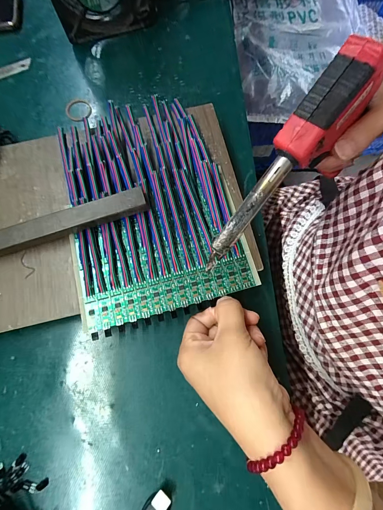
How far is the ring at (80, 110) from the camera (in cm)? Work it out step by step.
Edges: (65, 110), (92, 110)
True size ≈ 3.4 cm
Size in the image = 92 - 65 = 27 px
Focal length ≈ 260 px
Depth = focal length · true size / size in the image = 260 · 3.4 / 27 = 32.7 cm
